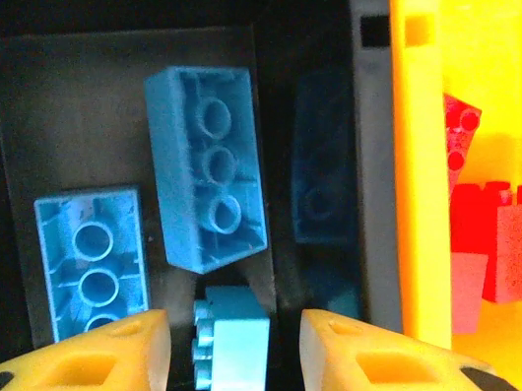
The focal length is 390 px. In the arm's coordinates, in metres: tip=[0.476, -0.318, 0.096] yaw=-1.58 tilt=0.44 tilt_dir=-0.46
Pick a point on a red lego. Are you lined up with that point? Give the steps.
Red lego: pixel (491, 227)
Where the gripper would land: (200, 262)
Error right in the picture ≈ 0.107 m
Error up in the picture ≈ 0.015 m
Picture right, in the arm's axes = (cos(yaw), sin(yaw)) = (cos(-1.58), sin(-1.58)) = (-0.009, -1.000)
Picture up, in the arm's axes = (-sin(yaw), cos(yaw)) = (1.000, -0.009)
Move = error right * picture right + error up * picture up = 0.107 * (-0.009, -1.000) + 0.015 * (1.000, -0.009) = (0.014, -0.107) m
Target = tip + move = (0.476, -0.318) + (0.014, -0.107) = (0.490, -0.425) m
Distance to move = sqrt(0.014^2 + (-0.107)^2) = 0.108 m
Lined up (within 0.02 m)? 0.108 >= 0.02, so no
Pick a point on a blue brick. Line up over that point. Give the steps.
Blue brick: pixel (201, 119)
Where the gripper would land: (200, 262)
Error right in the picture ≈ -0.004 m
Error up in the picture ≈ 0.053 m
Picture right, in the arm's axes = (cos(yaw), sin(yaw)) = (cos(-1.58), sin(-1.58)) = (-0.009, -1.000)
Picture up, in the arm's axes = (-sin(yaw), cos(yaw)) = (1.000, -0.009)
Move = error right * picture right + error up * picture up = -0.004 * (-0.009, -1.000) + 0.053 * (1.000, -0.009) = (0.053, 0.004) m
Target = tip + move = (0.476, -0.318) + (0.053, 0.004) = (0.529, -0.314) m
Distance to move = sqrt(0.053^2 + 0.004^2) = 0.053 m
Lined up to begin with (within 0.02 m)? 0.053 >= 0.02, so no
